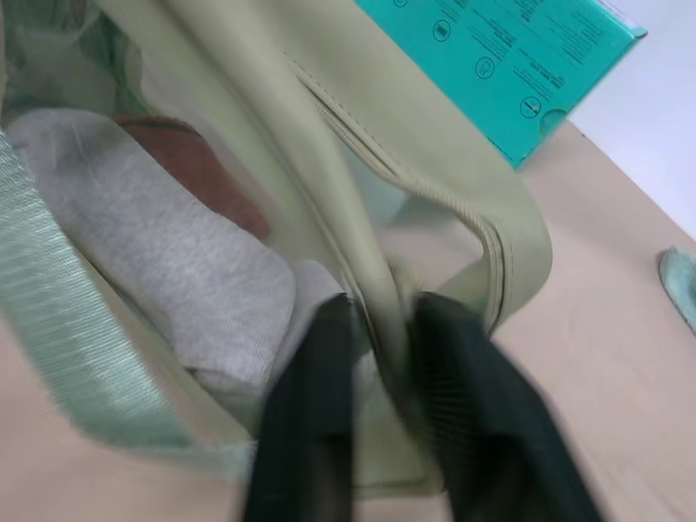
If I drew a straight line from pixel (438, 317) to pixel (252, 71), how long would it be (inches)? Reply in plain English. Answer: Roughly 2.7 in in a straight line.
Pixel (555, 110) from pixel (117, 249), distance (inches)? Reply in plain English. Answer: My estimate is 13.6 in.
pixel (162, 165) further than 3.9 in from cam Answer: yes
Which has the larger depth value, pixel (438, 317) or pixel (265, 314)? Reply in plain English. Answer: Pixel (265, 314).
How much distance separates the camera from pixel (271, 83) (inches)? Reply in plain English. Answer: It's 3.8 in away.
How distant is pixel (265, 314) from pixel (162, 165) (inches)? Reply in plain English. Answer: I get 3.2 in.
Pixel (555, 110) closer than pixel (117, 249)? Answer: no
What's the depth of pixel (252, 71) in this frame (inches)? Reply in plain English. Answer: Estimated at 3.9 in.
